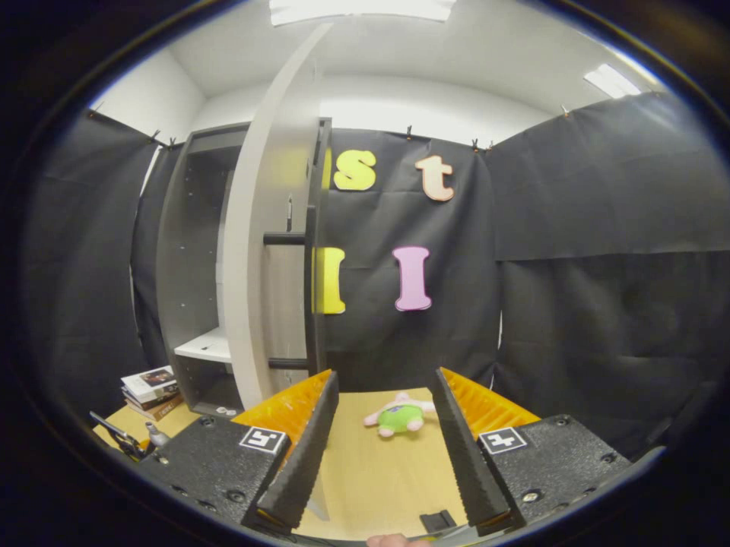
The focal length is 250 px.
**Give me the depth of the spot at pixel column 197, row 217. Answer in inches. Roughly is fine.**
23

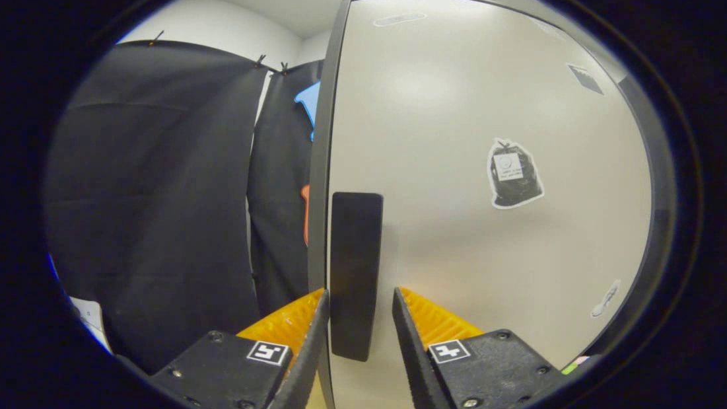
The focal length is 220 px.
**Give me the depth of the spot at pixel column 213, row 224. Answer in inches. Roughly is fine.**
24

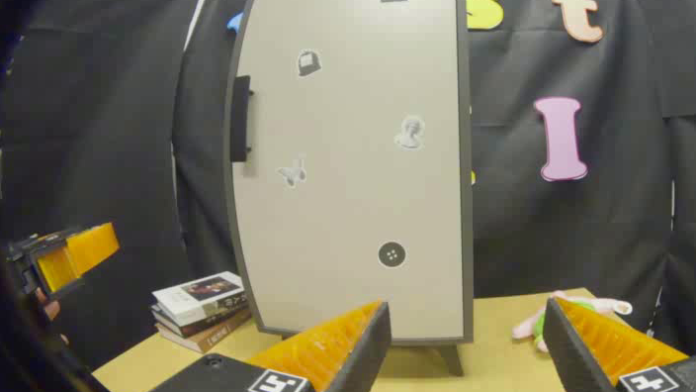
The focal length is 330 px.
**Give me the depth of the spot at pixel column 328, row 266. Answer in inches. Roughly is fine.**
20

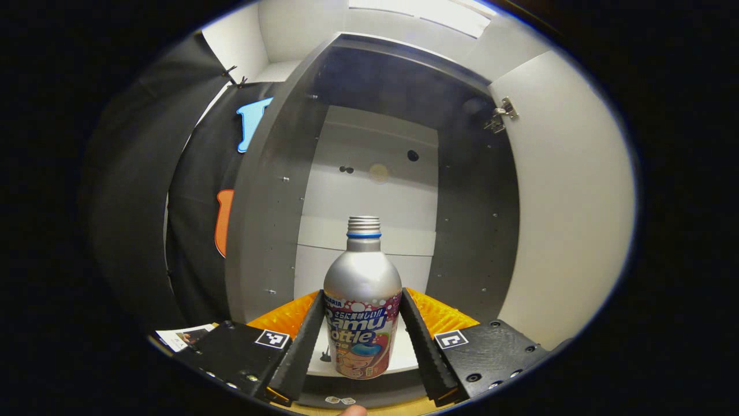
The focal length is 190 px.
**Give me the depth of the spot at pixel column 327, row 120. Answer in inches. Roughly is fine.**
16

